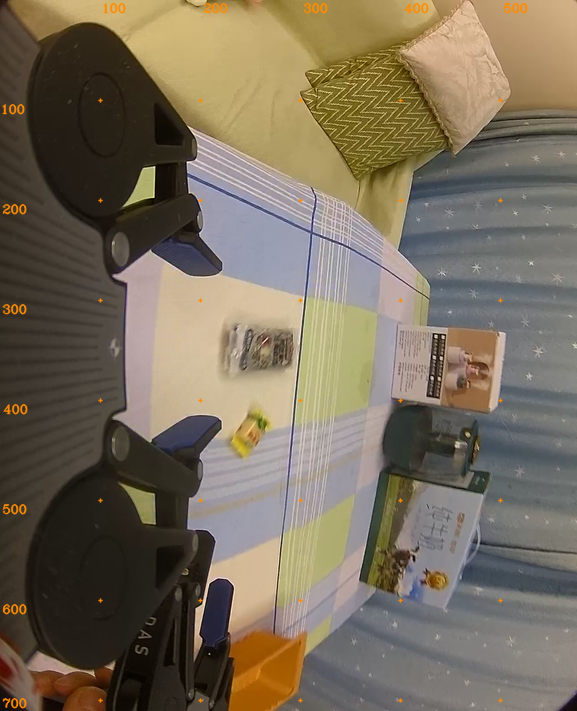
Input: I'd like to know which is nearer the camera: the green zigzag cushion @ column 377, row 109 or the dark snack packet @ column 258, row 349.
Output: the dark snack packet
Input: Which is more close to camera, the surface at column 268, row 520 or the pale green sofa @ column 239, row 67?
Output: the surface at column 268, row 520
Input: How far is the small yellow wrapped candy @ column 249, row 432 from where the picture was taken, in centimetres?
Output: 31 cm
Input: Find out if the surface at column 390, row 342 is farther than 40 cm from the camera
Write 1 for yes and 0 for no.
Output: 1
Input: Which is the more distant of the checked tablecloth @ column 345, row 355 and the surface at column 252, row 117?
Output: the surface at column 252, row 117
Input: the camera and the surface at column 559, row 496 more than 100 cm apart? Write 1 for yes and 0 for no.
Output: 0
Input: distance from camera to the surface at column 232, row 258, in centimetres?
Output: 29 cm
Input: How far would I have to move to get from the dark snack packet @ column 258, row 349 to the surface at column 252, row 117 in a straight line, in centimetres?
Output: 72 cm
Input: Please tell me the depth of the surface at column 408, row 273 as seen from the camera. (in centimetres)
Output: 60 cm
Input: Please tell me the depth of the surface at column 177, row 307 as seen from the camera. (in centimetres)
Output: 26 cm
